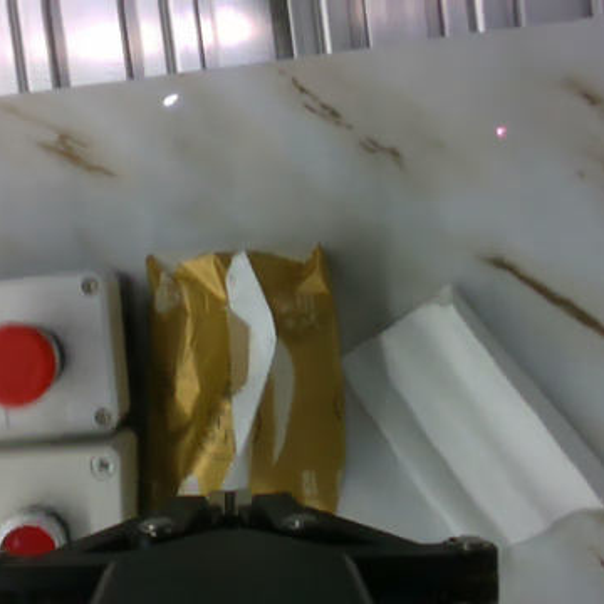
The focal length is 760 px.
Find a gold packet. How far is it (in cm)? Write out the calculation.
Position in the image: (292, 453)
Endpoints: (149, 380), (340, 379)
Span in pixels = √((340 − 149)² + (380 − 379)²) = 191 px
Physical span ≈ 9.4 cm
Depth = focal length × physical span ÷ span in pixels = 760 × 9.4 ÷ 191 = 37.4 cm
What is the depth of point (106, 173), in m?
0.400
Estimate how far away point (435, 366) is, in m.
0.388
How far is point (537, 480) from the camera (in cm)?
38.8
